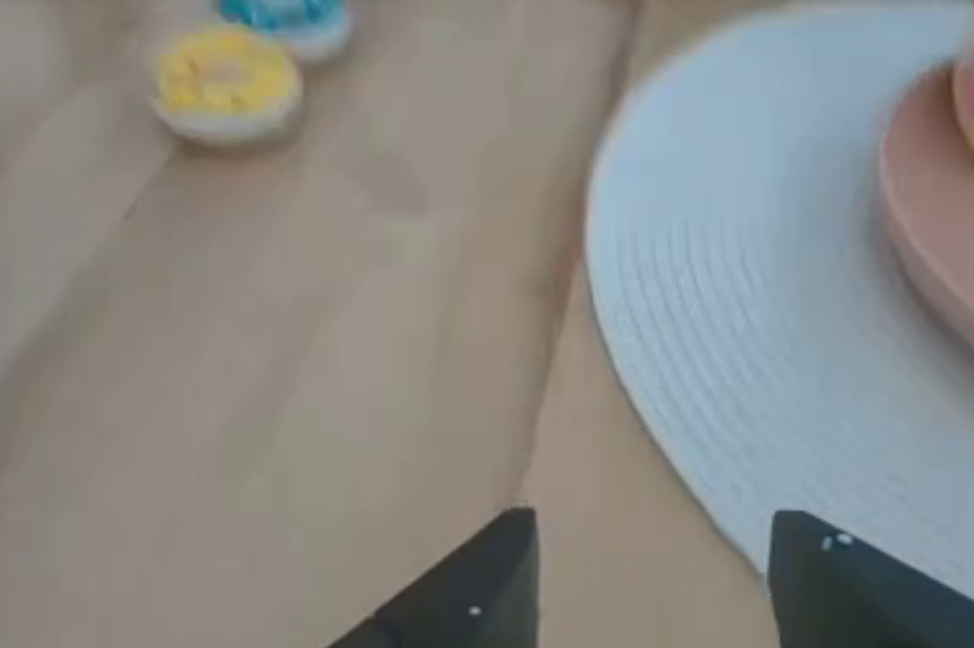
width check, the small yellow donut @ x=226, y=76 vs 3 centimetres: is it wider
Yes

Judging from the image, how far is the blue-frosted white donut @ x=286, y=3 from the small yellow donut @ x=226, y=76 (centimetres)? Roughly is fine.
~5 centimetres

